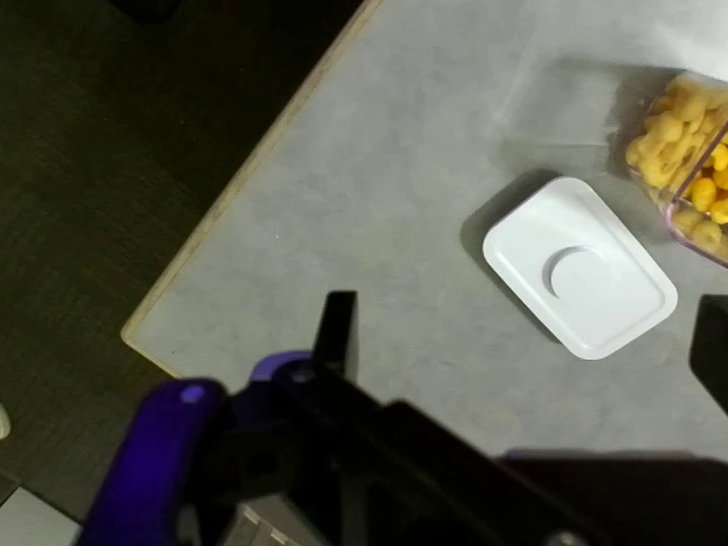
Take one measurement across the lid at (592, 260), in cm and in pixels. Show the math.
True size ≈ 10.7 cm
Opposite edges: (531, 313), (628, 230)
Size in the image = √((628 - 531)² + (313 - 230)²) = 128 px
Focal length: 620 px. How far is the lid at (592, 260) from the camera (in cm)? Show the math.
Distance = focal length · true size / size in the image = 620 · 10.7 / 128 = 51.8 cm
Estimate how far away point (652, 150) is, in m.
0.473
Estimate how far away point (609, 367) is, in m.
0.597
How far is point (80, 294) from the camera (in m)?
1.532
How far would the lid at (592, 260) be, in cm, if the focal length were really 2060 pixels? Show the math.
Distance = focal length · true size / size in the image = 2060 · 10.7 / 128 = 172.2 cm
